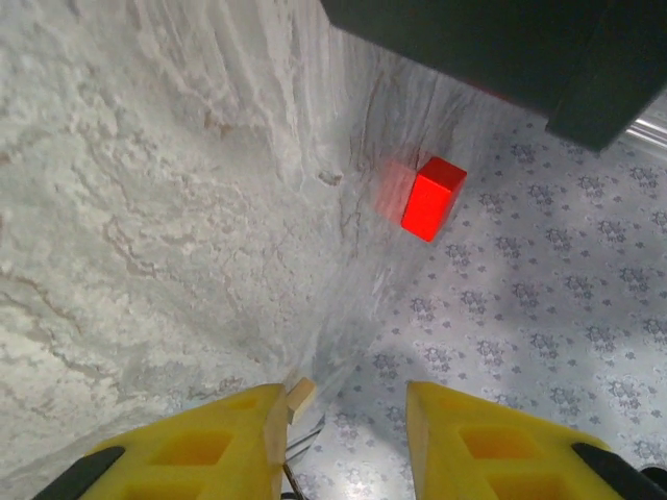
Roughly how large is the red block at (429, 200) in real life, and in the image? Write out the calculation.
Real size ≈ 6.3 cm
Edge pixels: (415, 233), (447, 162)
Size in pixels = √((447 − 415)² + (233 − 162)²) = 78 px
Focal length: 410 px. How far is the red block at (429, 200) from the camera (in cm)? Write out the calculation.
Distance from the camera = focal length × real size ÷ size in pixels = 410 × 6.3 ÷ 78 = 33.1 cm
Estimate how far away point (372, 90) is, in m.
0.172
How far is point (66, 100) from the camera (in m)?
0.073
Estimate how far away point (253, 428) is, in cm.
6.9
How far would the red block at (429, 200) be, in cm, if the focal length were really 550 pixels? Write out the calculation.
Distance from the camera = focal length × real size ÷ size in pixels = 550 × 6.3 ÷ 78 = 44.4 cm
